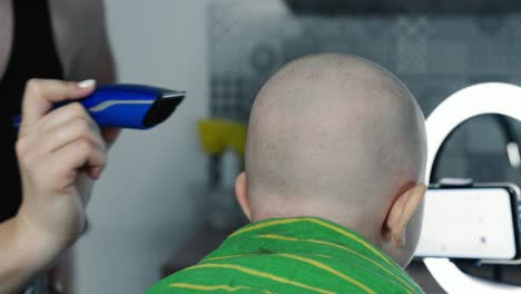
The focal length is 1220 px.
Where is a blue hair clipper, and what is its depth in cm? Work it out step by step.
Position in the image: (127, 106)
Endpoints: (13, 119), (180, 101)
Apparent span = sqrt((180 - 13)^2 + (119 - 101)^2) = 168 px
Physical span: about 16.1 cm
Depth = focal length * physical span / apparent span = 1220 * 16.1 / 168 = 116.9 cm
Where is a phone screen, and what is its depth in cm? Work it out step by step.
Position in the image: (468, 224)
Endpoints: (422, 224), (513, 224)
Apparent span = 513 - 422 = 91 px
Physical span: about 8.9 cm
Depth = focal length * physical span / apparent span = 1220 * 8.9 / 91 = 119.3 cm
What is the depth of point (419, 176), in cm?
118.3
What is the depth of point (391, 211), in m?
1.166
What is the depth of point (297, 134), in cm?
114.7
